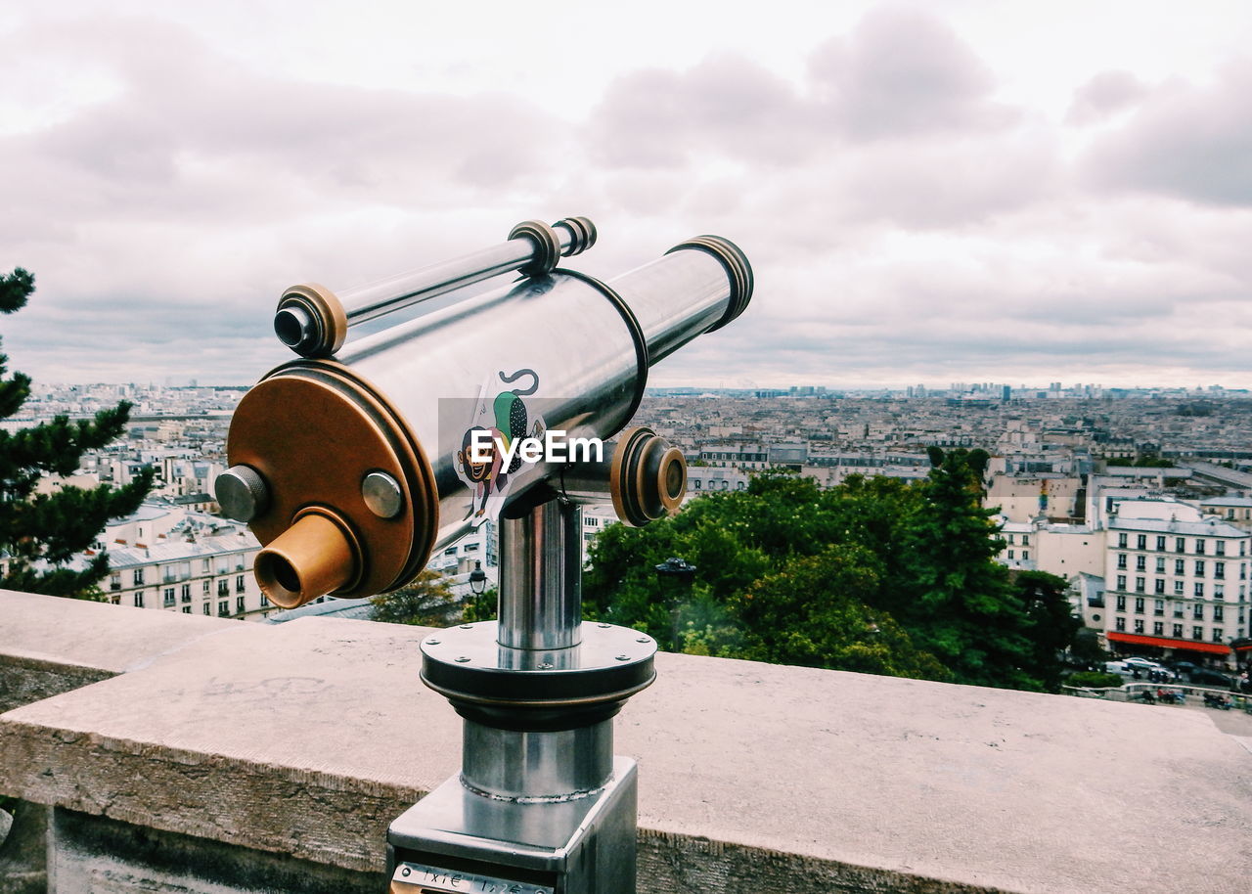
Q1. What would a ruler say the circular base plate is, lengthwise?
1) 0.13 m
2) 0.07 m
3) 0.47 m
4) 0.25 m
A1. 4)

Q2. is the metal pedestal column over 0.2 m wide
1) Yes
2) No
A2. 1)

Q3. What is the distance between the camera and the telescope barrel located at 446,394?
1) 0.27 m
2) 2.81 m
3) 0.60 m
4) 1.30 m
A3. 4)

